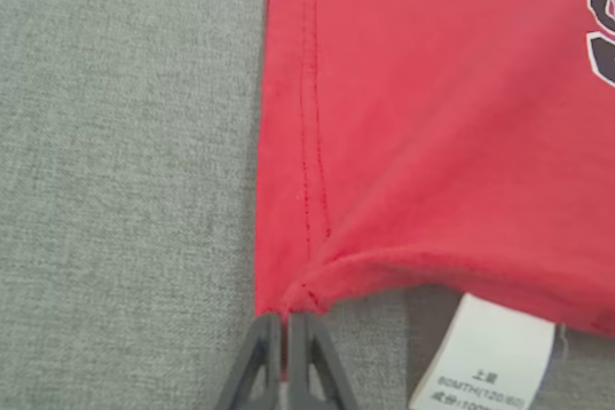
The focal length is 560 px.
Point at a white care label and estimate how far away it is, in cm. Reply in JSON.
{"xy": [487, 364], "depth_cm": 12.2}
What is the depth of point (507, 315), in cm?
12.4
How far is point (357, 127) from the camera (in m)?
0.165
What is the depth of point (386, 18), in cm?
20.6
